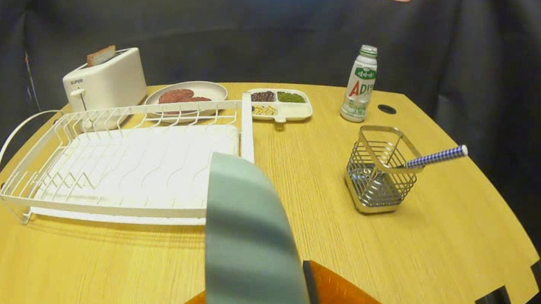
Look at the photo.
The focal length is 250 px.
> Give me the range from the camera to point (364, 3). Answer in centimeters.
In this image, the depth of point (364, 3) is roughly 69.0 centimeters.
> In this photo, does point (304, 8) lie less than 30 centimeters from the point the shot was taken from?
nope
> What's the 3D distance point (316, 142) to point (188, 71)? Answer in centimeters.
The estimated distance from point (188, 71) to point (316, 142) is 56.2 centimeters.
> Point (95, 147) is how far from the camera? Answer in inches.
In this image, the depth of point (95, 147) is roughly 16.2 inches.
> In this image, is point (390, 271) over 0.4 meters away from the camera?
nope
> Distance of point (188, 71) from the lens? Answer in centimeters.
From the viewpoint of this photo, point (188, 71) is 77.4 centimeters away.
